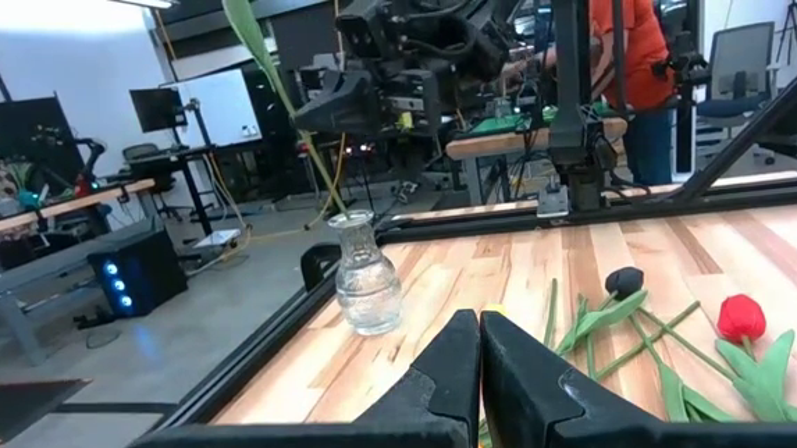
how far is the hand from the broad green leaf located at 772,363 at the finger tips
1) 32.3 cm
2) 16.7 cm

1)

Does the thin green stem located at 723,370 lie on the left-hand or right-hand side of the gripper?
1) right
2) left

1)

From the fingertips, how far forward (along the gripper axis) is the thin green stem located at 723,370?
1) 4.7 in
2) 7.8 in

2)

